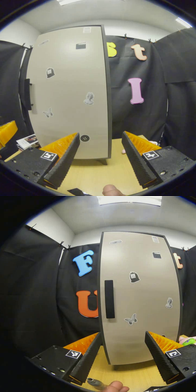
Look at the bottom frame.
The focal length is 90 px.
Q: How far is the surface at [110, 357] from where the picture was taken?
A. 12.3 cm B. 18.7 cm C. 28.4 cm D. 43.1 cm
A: C
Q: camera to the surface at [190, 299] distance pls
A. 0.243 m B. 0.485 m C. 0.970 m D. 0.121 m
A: B
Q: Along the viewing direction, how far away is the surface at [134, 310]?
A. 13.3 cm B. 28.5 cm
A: B
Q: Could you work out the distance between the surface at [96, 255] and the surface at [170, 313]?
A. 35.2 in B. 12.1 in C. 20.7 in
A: A
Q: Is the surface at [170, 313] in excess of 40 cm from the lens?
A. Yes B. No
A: B
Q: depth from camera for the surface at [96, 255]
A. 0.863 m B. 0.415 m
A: A
